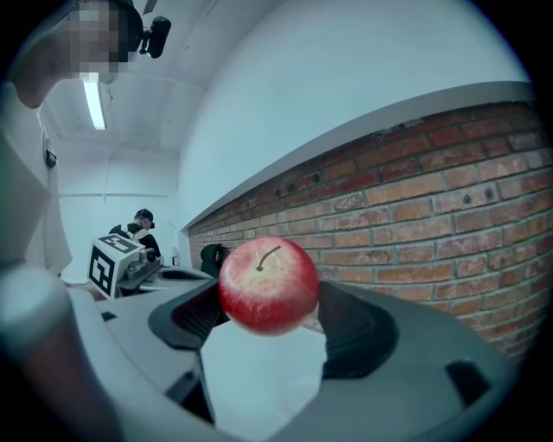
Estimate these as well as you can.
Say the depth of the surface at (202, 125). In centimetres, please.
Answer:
107.3
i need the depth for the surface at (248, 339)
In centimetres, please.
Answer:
44.0
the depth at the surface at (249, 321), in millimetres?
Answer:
63
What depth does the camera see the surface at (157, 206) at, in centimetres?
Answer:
189.8
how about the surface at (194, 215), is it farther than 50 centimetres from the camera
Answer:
Yep
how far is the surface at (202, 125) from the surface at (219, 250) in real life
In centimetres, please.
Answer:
126.5
